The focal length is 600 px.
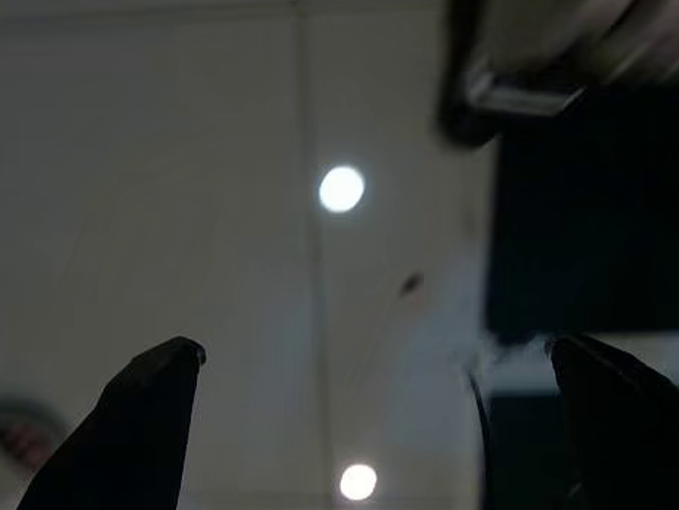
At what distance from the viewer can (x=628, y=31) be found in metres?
0.239

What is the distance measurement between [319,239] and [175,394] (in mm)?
558

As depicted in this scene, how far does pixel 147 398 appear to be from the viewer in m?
0.087

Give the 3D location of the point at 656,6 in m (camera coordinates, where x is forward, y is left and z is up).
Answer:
(0.225, -0.118, 0.093)

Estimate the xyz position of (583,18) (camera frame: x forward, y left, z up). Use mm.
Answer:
(237, -96, 93)

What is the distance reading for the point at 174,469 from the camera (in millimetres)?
97

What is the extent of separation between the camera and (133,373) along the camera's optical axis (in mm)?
92

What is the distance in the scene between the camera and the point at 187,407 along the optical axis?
10.5 centimetres

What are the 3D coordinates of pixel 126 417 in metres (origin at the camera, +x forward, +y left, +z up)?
(0.081, 0.030, -0.023)

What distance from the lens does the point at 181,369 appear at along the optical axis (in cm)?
10.3

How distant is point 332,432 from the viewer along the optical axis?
744 millimetres

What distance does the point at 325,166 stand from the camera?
2.049ft

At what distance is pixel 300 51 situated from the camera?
587 mm
